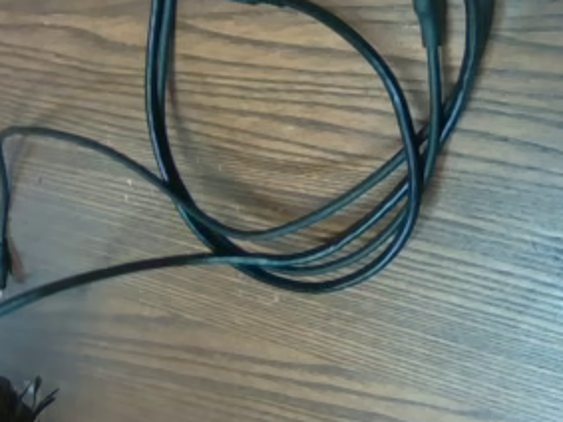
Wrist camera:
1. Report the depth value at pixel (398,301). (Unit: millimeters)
277 mm.
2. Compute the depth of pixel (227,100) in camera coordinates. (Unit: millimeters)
283 mm, roughly.
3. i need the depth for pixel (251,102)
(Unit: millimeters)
Its depth is about 276 mm.
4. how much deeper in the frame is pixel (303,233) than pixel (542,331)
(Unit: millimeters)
Depth difference is 48 mm.
